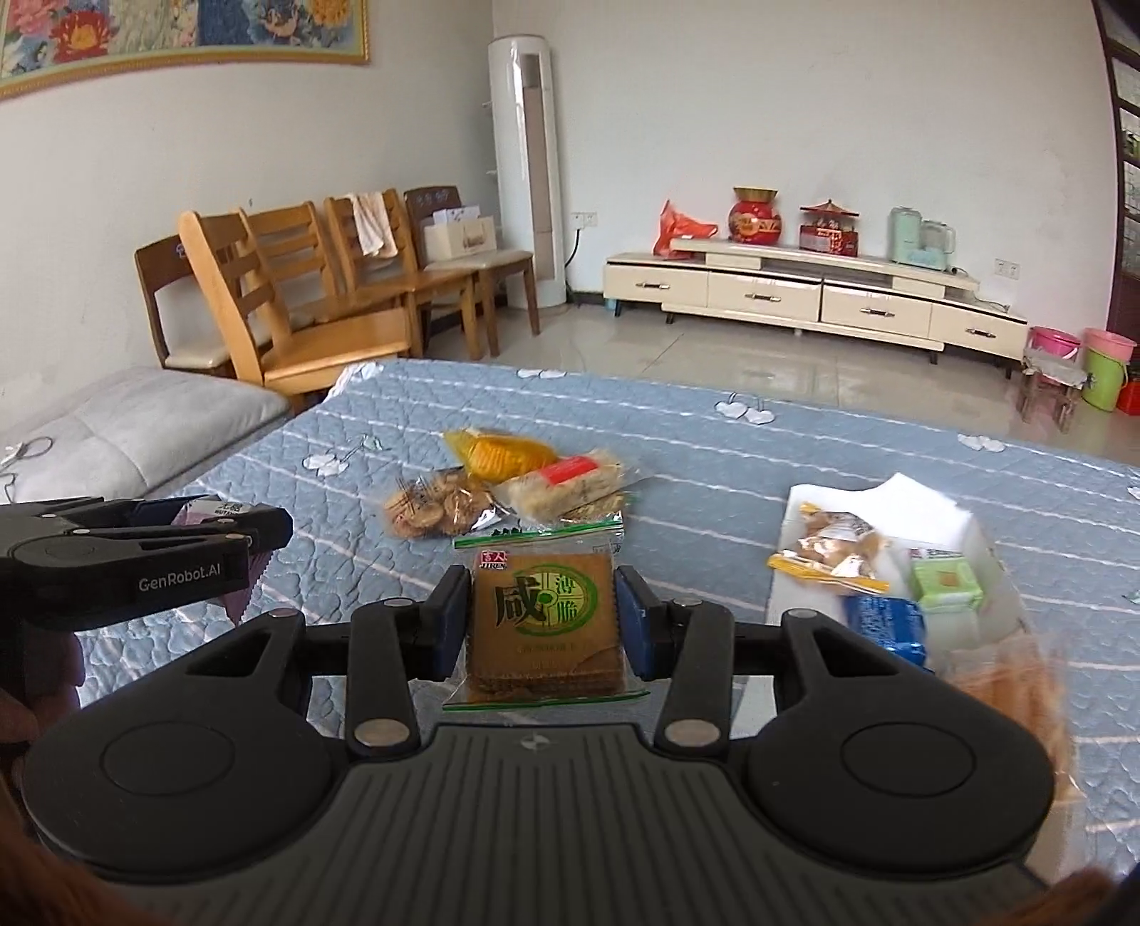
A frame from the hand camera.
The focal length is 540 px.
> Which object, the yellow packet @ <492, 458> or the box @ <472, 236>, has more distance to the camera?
the box
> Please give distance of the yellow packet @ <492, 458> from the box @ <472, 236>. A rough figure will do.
~2.2 m
